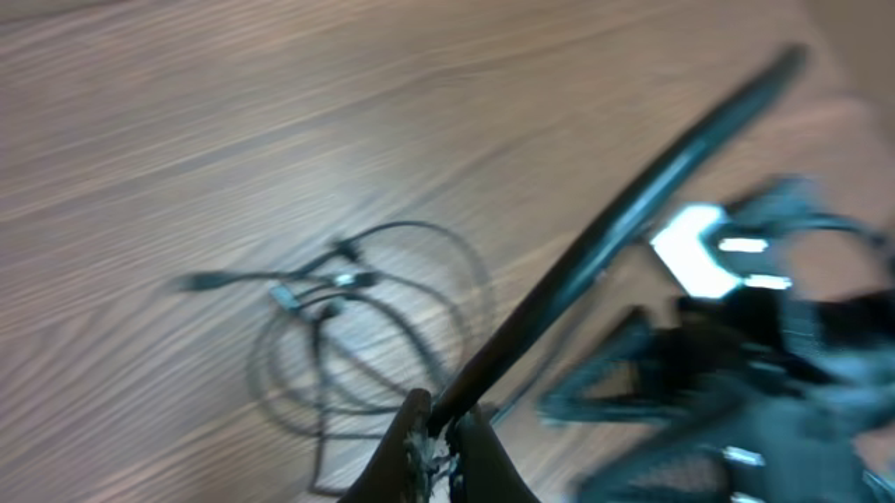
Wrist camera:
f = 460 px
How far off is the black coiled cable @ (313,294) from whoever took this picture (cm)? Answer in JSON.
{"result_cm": 39.9}
